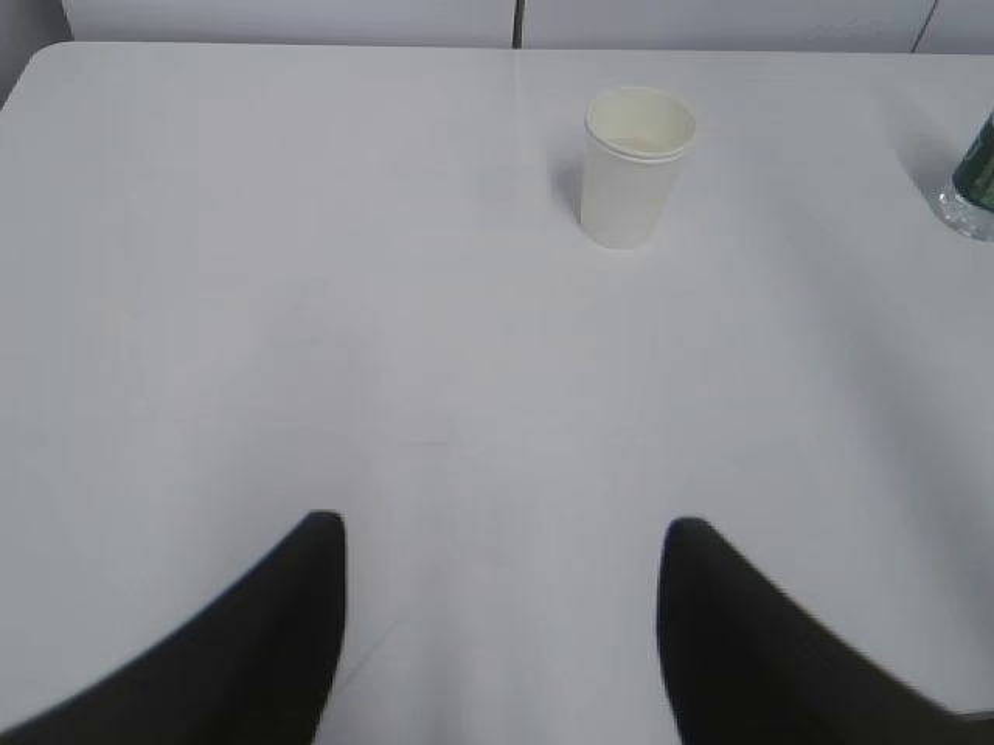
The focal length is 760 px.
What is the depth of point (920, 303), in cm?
49.1
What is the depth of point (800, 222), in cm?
53.6
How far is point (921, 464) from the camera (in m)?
0.414
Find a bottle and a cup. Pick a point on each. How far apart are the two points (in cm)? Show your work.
Bottle: at (968, 194), depth: about 53.0 cm
Cup: at (640, 128), depth: about 50.2 cm
Gap in the image plane: about 23.3 cm
Depth gap = 53.0 - 50.2 = 2.8 cm
Straight-line distance = sqrt(gap in the image plane^2 + depth gap^2) = sqrt(23.3^2 + 2.8^2) = 23.5 cm
